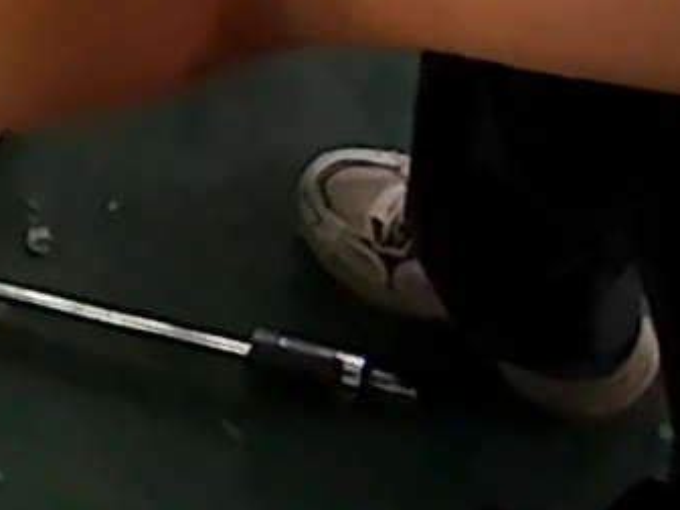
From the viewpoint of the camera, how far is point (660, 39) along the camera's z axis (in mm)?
307

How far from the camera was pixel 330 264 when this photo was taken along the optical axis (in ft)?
3.23

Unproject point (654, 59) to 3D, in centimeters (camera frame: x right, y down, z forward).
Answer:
(7.2, -4.4, 31.3)

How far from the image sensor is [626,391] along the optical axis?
94.4cm

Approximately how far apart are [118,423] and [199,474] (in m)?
0.07

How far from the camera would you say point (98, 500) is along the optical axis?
37.48 inches

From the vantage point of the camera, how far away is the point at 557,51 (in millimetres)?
323

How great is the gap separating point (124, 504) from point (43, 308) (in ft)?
0.49

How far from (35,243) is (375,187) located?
0.820 ft

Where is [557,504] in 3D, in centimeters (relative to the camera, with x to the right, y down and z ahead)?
(14.7, 16.9, 93.6)

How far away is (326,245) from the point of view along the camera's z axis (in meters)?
0.98

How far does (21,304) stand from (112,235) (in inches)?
3.22

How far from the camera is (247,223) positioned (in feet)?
3.26

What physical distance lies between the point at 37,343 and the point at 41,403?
0.04 m

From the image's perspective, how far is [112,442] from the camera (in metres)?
0.96

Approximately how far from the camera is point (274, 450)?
3.130 ft

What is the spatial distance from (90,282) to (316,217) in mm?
172

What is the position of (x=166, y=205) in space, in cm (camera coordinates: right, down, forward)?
(-12.5, -3.6, 99.0)
